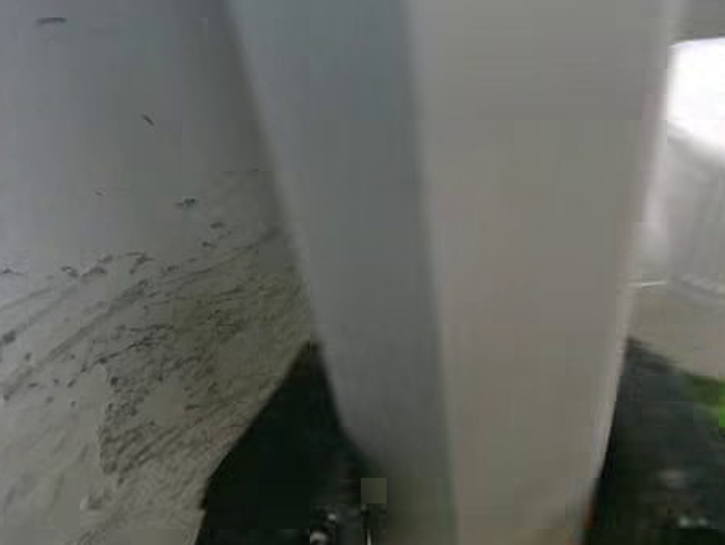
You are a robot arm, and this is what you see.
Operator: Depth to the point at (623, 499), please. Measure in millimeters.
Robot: about 59 mm
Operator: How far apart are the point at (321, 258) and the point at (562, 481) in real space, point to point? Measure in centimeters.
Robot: about 3.3 cm
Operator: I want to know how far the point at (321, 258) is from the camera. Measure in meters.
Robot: about 0.057 m
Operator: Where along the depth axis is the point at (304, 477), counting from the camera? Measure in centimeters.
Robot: about 6.0 cm
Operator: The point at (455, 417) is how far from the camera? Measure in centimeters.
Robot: about 5.6 cm
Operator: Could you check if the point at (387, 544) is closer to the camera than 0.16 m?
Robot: yep
